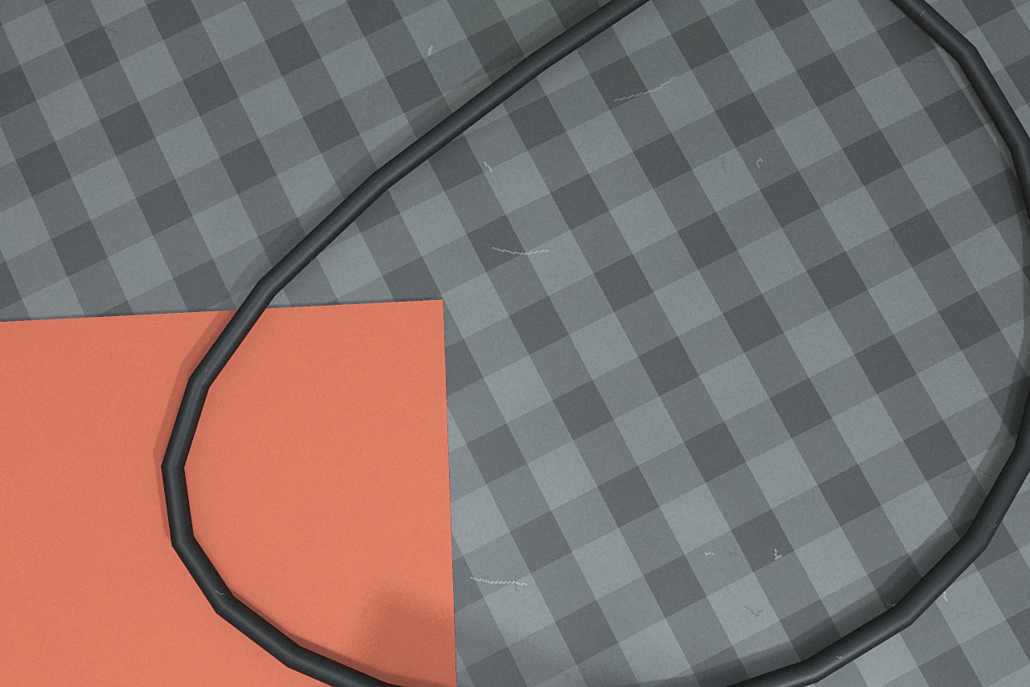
Please tell me the depth of the spot at (406,155) as seen from the camera.
(1) 0.12 metres
(2) 0.06 metres
(3) 0.25 metres
-> 3
I want to know how far the spot at (298,244) is from the camera.
(1) 0.39 metres
(2) 0.16 metres
(3) 0.25 metres
-> 3
the depth at the spot at (384,178)?
(1) 0.12 metres
(2) 0.25 metres
-> 2
Estimate the distance from the camera to the spot at (462,122).
(1) 0.56 metres
(2) 0.12 metres
(3) 0.25 metres
(4) 0.05 metres
-> 3
